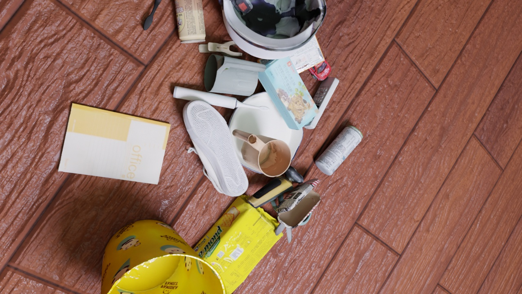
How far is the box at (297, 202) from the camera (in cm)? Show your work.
Edge pixels: (279, 220), (318, 180)
Physical size ≈ 14.2 cm
Size in pixels = √((318 - 279)² + (220 - 180)²) = 56 px
Focal length ≈ 370 px
Depth = focal length · physical size / size in pixels = 370 · 14.2 / 56 = 93.8 cm
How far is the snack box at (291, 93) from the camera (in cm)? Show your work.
Edge pixels: (269, 61), (305, 126)
Physical size ≈ 17.8 cm
Size in pixels = √((305 - 269)² + (126 - 61)²) = 74 px
Depth = focal length · physical size / size in pixels = 370 · 17.8 / 74 = 89.0 cm
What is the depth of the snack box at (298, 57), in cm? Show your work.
Edge pixels: (259, 63), (317, 39)
Physical size ≈ 15.4 cm
Size in pixels = √((317 - 259)² + (63 - 39)²) = 63 px
Depth = focal length · physical size / size in pixels = 370 · 15.4 / 63 = 90.4 cm
